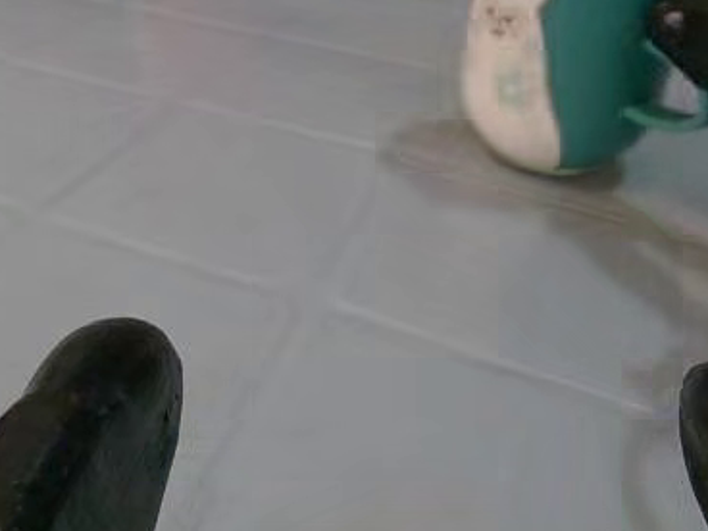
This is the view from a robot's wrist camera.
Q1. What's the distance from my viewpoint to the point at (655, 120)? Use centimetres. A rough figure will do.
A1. 27 cm

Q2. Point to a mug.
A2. (587, 20)

